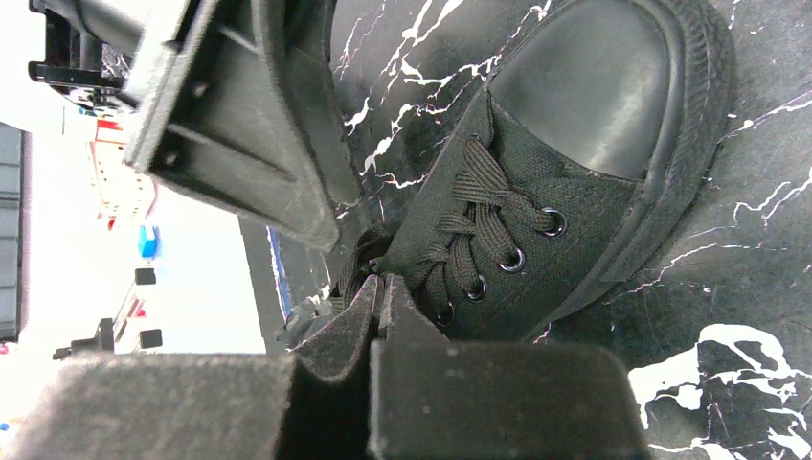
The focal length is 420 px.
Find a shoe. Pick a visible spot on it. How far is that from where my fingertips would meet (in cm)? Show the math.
Where the fingertips would meet: at (384, 283), depth ≈ 14.9 cm
Shoe: at (556, 195), depth ≈ 12.4 cm
Forward = object depth − fingertip depth = 12.4 − 14.9 = -2.5 cm
Right of the fingertips ≈ 5.3 cm
Down from the fingertips ≈ -2.9 cm
Total distance = √(forward² + right² + down²) = √((-2.5)² + 5.3² + (-2.9)²) = 6.5 cm
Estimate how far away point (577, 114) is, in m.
0.122
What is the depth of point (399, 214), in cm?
24.2
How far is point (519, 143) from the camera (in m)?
0.137
